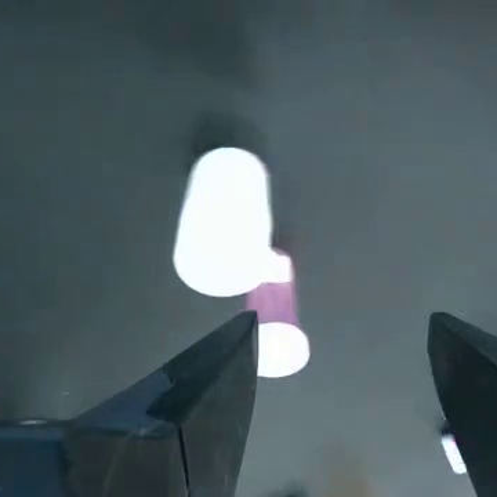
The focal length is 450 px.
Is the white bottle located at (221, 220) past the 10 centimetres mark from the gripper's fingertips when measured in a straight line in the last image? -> No
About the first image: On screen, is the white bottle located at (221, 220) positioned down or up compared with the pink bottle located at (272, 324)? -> Up
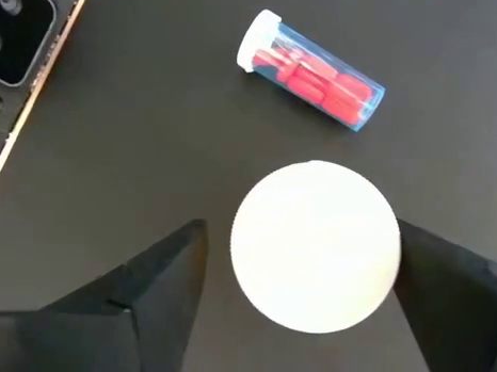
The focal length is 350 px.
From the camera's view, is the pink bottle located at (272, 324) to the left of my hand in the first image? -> Yes
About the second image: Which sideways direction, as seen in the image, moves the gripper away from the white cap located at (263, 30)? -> Right
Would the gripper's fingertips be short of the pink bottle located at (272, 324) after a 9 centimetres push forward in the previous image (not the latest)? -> No
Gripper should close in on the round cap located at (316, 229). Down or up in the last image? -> Up
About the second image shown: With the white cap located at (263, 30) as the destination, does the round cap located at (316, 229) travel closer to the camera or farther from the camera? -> Farther
